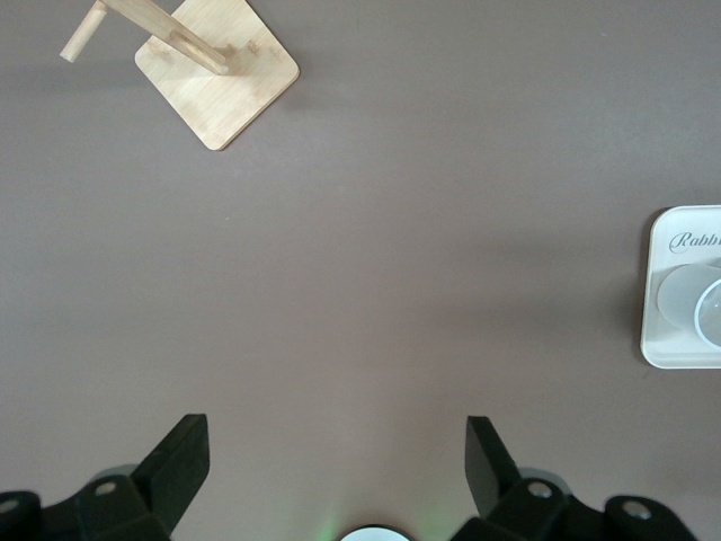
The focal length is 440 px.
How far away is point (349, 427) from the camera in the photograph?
65.5 cm

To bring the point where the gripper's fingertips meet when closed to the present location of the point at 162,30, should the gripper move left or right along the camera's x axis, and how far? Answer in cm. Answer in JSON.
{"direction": "left", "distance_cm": 18.4}

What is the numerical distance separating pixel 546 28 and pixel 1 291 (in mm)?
848

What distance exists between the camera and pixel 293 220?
60.2 centimetres

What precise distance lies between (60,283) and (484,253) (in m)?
0.620

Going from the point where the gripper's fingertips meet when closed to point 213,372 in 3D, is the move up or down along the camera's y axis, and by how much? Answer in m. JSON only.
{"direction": "down", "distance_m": 0.084}

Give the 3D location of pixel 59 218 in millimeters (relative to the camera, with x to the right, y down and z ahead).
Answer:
(-441, -83, 625)

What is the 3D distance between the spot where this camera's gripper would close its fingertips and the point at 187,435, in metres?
0.055

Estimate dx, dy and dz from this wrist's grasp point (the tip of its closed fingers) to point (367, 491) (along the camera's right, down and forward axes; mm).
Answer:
(16, 274, 510)

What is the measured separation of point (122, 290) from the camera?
640 millimetres

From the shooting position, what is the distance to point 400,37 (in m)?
0.548

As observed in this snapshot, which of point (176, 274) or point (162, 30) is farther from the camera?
point (176, 274)

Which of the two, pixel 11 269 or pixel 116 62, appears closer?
pixel 116 62

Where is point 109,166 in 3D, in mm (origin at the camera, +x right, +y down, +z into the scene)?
(-356, -153, 606)

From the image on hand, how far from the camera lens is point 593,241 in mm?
579

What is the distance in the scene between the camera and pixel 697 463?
0.627m

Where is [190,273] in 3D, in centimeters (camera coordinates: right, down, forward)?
(-24.9, -0.3, 62.7)

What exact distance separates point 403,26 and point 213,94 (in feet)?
0.851

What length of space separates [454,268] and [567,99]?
0.840 feet

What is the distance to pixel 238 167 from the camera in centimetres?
59.4

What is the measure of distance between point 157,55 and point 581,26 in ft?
1.765

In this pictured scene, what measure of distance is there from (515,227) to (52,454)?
0.801 meters

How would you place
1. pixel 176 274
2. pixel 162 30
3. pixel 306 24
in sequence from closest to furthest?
pixel 162 30
pixel 306 24
pixel 176 274

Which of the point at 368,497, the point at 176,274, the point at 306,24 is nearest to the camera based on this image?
the point at 306,24

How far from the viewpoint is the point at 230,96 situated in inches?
22.33

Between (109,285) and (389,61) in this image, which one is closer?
(389,61)

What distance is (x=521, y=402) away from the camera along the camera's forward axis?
2.061ft
